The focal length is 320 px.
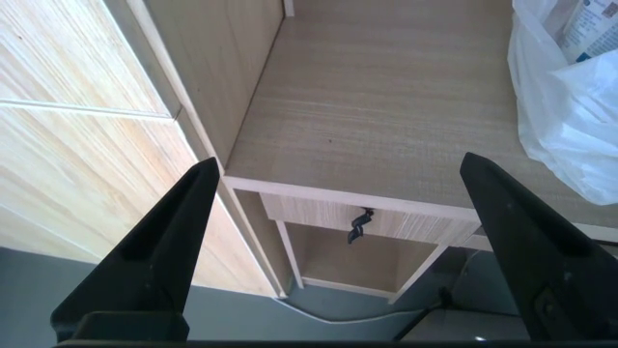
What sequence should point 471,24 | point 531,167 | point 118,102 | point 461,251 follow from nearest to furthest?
point 118,102 < point 531,167 < point 471,24 < point 461,251

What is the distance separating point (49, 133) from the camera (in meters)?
0.326

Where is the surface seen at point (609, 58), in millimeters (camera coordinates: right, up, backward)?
(263, 104, -270)

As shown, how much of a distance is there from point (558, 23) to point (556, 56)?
0.663 feet

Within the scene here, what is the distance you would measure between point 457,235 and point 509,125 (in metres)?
0.162

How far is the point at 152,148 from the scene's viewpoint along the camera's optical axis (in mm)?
323

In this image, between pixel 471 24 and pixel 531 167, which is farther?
pixel 471 24

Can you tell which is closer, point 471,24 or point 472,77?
point 472,77

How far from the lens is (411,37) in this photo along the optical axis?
503mm

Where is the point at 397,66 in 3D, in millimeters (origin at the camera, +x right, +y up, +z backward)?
(134, 167, -466)

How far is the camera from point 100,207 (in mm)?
480

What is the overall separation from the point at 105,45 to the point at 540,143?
42.1 cm

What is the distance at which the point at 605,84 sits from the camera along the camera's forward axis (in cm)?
27.9

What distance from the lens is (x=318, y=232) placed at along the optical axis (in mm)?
960

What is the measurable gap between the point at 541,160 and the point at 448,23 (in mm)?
289

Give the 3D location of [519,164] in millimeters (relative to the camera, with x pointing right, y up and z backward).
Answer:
(253, 16, -372)

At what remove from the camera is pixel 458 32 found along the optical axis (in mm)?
505

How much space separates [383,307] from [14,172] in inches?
36.00

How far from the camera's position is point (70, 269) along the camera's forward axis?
3.542ft

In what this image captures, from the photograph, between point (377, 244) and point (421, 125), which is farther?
point (377, 244)

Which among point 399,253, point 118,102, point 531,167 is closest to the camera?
point 118,102

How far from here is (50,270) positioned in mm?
1073

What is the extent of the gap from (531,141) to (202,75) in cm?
36.9
